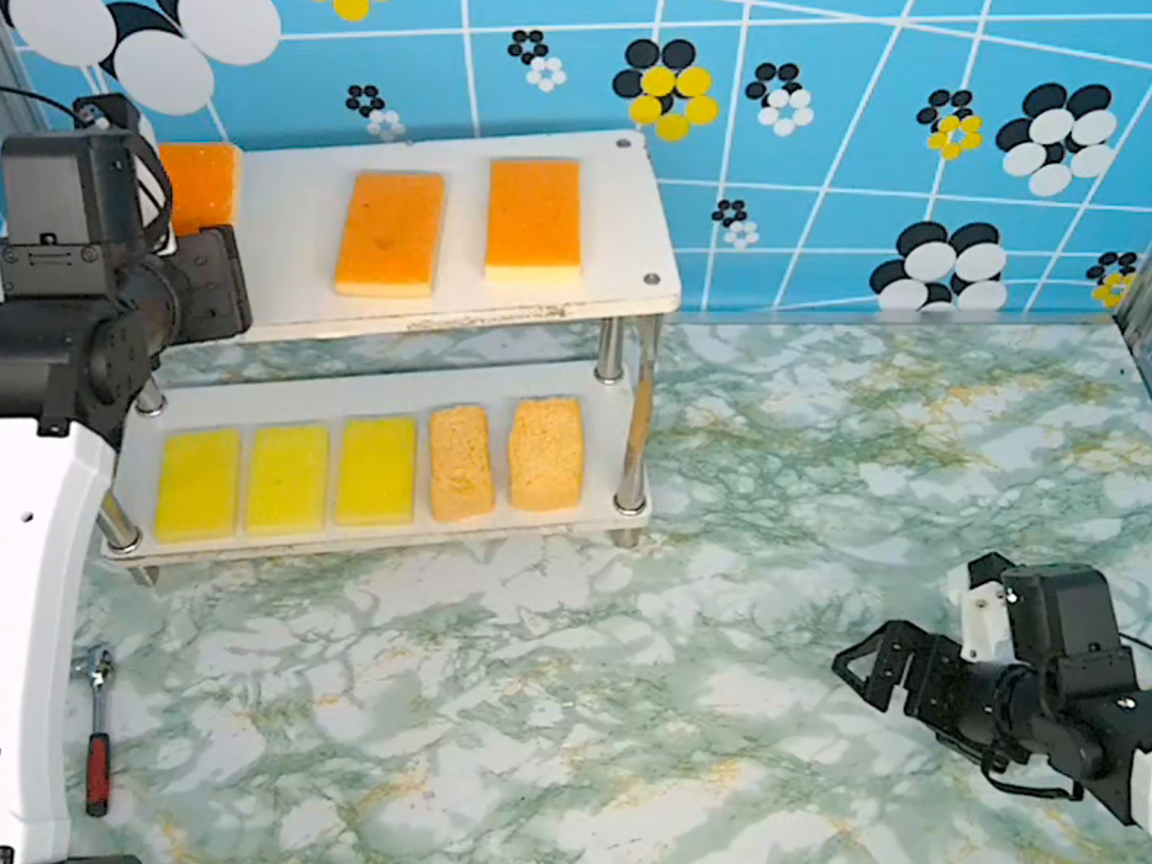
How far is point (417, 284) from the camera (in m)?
0.75
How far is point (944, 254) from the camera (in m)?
1.20
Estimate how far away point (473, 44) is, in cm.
101.6
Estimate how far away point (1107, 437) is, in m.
1.12
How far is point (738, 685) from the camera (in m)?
0.95
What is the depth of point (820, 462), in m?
1.10
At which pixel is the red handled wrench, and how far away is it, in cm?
(98, 745), 90.5 cm
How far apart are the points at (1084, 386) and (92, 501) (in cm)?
103.5
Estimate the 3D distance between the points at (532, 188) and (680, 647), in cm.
43.5
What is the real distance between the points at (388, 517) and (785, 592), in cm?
37.6
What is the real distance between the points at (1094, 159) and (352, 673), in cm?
89.7
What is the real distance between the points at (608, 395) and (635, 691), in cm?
29.3
